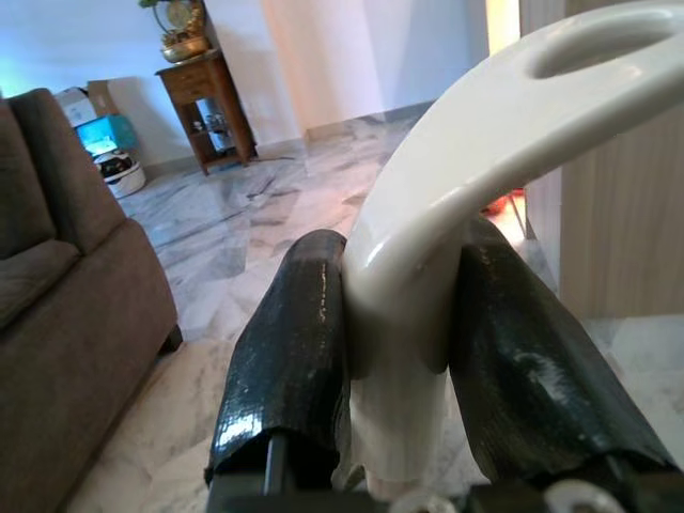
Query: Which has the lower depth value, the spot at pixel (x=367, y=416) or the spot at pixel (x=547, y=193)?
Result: The spot at pixel (x=367, y=416).
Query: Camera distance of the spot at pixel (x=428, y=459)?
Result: 11.0 centimeters.
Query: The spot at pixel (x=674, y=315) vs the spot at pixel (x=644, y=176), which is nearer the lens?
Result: The spot at pixel (x=644, y=176).
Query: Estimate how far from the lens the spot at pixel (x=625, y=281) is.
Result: 97.2 centimeters.
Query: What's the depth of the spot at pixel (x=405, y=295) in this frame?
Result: 6.6 centimeters.
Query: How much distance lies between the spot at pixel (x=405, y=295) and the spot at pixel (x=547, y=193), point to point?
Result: 108.0 centimeters.
